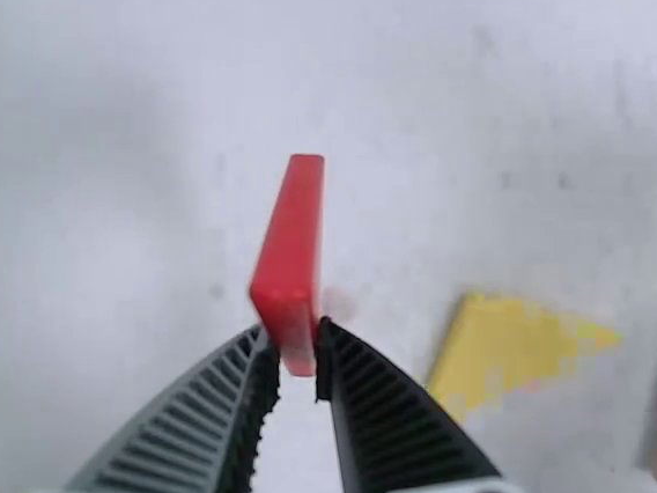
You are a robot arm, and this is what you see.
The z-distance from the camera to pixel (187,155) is 22.2 cm.
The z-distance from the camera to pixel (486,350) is 24.1 cm.
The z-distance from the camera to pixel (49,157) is 22.4 cm.
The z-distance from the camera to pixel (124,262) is 23.6 cm.
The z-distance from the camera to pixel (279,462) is 26.1 cm.
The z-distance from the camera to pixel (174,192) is 22.6 cm.
